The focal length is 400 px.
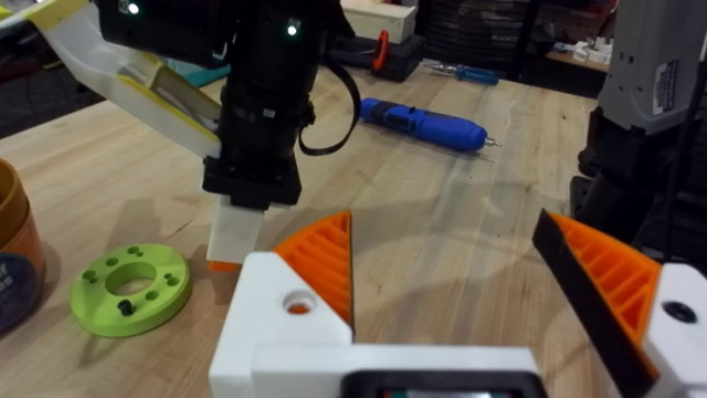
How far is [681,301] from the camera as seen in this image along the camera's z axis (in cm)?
10.9

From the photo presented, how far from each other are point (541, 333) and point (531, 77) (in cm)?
200.5

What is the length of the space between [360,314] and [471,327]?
0.10 metres

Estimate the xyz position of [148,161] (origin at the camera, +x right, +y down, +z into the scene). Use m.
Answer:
(-0.255, -0.052, 0.508)

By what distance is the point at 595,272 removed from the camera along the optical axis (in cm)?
13.1

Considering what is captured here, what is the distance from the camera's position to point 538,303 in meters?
0.37

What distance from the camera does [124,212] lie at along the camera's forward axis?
0.42 meters

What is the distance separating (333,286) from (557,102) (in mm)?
858

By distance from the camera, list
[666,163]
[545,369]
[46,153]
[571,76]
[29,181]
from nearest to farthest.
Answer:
1. [545,369]
2. [666,163]
3. [29,181]
4. [46,153]
5. [571,76]

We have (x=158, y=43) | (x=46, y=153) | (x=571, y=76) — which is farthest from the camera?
(x=571, y=76)

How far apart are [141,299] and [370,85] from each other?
618 millimetres

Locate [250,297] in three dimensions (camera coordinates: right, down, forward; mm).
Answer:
(-27, 26, 109)

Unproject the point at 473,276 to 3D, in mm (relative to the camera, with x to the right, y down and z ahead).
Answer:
(121, 72, 394)

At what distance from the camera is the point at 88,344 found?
0.981 ft

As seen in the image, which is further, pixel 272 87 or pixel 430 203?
pixel 430 203

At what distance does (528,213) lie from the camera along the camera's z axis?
48.9 cm

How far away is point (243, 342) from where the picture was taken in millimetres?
95

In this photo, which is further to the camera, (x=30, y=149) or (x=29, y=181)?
(x=30, y=149)

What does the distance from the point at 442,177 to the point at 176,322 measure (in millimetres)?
367

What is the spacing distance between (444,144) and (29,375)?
1.735 ft

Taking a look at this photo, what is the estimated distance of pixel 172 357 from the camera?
11.70 inches

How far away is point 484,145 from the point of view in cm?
63.3
